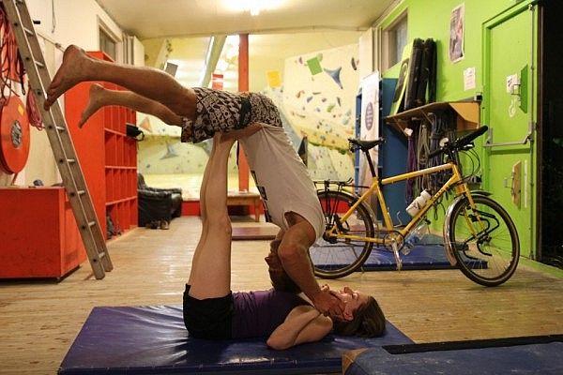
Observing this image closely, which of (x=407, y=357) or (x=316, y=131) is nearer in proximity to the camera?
(x=407, y=357)

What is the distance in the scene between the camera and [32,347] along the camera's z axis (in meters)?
2.35

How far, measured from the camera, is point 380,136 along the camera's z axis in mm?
6543

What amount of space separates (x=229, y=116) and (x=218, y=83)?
716cm

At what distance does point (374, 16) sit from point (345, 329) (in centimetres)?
654

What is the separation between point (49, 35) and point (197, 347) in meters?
4.05

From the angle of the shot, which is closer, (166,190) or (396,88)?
(396,88)

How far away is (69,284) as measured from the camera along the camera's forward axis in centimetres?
359

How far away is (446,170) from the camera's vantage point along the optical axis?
12.0 ft

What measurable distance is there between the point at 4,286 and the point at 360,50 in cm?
662

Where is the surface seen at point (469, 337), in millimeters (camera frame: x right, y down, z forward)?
(910, 724, 2449)

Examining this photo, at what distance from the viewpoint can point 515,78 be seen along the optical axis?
416 cm

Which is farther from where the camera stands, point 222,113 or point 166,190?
point 166,190

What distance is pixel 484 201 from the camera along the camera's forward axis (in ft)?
11.7

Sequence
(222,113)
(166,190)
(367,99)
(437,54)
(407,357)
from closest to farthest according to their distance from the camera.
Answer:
1. (407,357)
2. (222,113)
3. (437,54)
4. (367,99)
5. (166,190)

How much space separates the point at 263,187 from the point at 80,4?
4713 millimetres

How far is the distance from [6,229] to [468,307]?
3.11m

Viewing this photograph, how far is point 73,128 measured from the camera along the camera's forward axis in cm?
518

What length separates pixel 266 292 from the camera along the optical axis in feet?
7.54

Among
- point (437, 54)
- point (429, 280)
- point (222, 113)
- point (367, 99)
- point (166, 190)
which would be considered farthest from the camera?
point (166, 190)

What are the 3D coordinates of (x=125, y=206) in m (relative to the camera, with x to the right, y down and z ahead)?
(-2.05, 0.25, 6.64)

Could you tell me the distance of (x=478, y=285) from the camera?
3.50 metres

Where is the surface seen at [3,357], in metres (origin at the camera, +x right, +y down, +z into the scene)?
(-1.22, 0.75, 2.22)
